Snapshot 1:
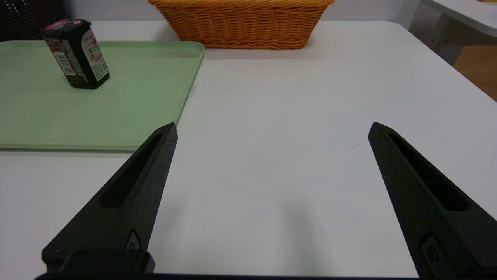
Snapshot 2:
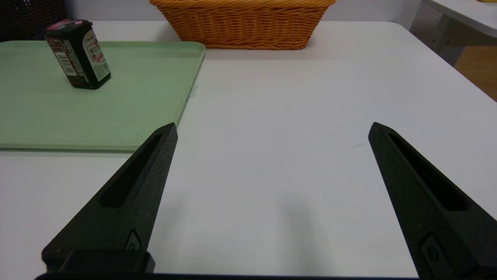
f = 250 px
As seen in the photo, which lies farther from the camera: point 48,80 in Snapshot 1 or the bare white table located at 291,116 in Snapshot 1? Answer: point 48,80 in Snapshot 1
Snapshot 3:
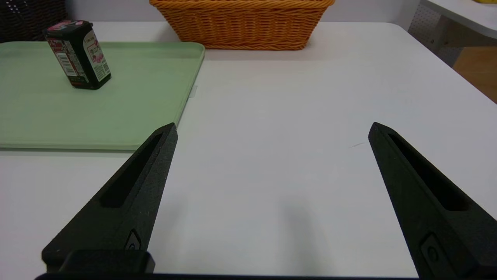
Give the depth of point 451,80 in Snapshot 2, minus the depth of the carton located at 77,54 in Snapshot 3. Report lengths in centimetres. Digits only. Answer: 5.8
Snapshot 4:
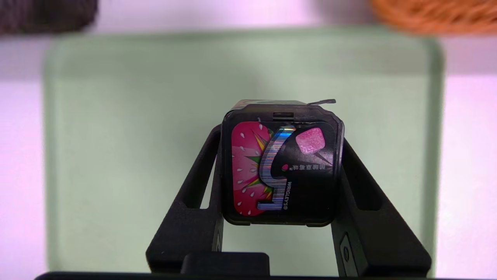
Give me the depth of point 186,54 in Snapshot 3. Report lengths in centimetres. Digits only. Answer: 43.6
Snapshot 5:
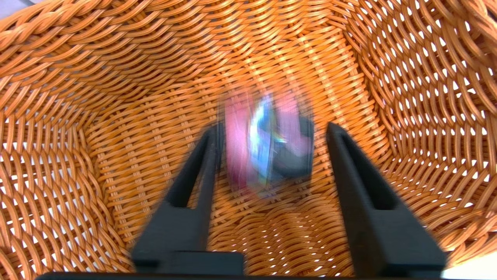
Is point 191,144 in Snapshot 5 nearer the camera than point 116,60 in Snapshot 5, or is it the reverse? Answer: point 116,60 in Snapshot 5
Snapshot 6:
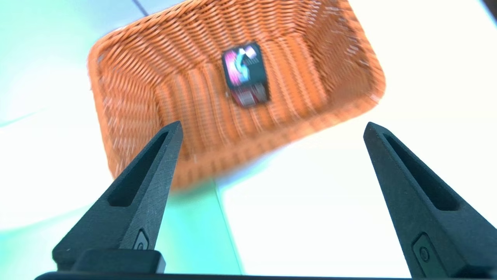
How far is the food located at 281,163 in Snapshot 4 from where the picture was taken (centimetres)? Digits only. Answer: 9.8
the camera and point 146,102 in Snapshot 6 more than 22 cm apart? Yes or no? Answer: yes
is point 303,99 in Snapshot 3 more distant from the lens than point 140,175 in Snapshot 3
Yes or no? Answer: yes
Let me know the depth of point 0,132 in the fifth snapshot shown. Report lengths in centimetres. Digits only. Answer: 15.8
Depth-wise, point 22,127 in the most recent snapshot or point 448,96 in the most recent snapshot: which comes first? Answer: point 448,96 in the most recent snapshot
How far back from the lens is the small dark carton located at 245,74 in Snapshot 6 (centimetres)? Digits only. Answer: 30.4
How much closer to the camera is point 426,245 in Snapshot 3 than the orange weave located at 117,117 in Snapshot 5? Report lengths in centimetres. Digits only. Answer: 13.8
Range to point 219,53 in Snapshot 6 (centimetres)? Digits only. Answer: 36.6
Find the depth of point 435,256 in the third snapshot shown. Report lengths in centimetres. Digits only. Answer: 7.1
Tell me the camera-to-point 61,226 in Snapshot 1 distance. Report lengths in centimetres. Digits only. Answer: 19.8
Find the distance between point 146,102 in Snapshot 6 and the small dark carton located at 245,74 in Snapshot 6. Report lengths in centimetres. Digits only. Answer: 15.0
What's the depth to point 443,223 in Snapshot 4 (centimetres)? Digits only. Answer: 22.6
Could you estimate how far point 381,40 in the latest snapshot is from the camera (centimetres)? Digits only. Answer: 34.9
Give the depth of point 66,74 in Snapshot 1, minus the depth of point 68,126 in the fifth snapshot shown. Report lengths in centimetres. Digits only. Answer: 13.7
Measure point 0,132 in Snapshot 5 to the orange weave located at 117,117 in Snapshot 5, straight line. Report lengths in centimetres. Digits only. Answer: 7.3
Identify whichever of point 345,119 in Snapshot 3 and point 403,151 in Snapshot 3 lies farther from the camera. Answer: point 345,119 in Snapshot 3
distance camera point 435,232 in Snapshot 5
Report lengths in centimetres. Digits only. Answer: 12.6
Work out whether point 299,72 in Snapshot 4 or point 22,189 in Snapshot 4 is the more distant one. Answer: point 22,189 in Snapshot 4
